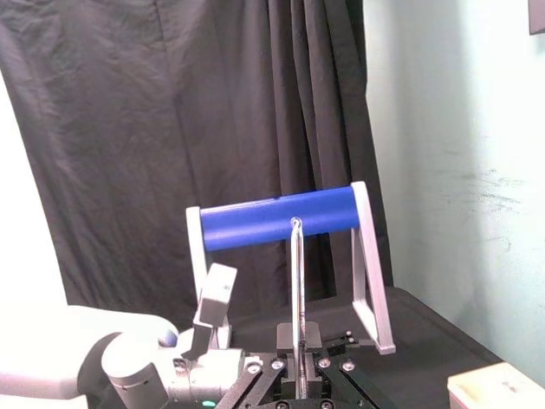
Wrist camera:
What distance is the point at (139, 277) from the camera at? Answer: Roughly 139.2 cm
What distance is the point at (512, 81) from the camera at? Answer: Roughly 69.7 cm
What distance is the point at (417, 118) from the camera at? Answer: Roughly 105.1 cm
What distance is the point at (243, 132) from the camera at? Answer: Roughly 120.1 cm
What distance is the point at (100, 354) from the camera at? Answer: Roughly 39.5 cm
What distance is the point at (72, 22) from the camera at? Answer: Roughly 128.1 cm
